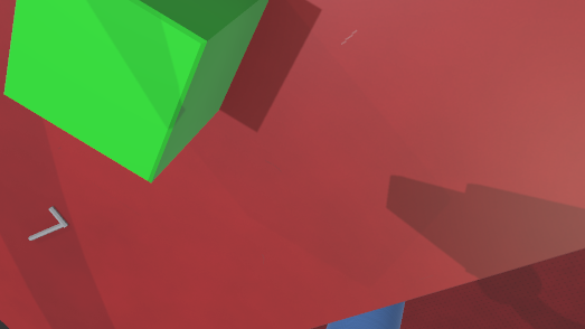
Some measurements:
nearest to cam (the cube @ (131, 53)|the hex key @ (50, 228)) ... the cube
point (139, 284)-point (324, 29) closer to camera ... point (324, 29)
point (45, 135) vs point (422, 115) nearer ... point (422, 115)
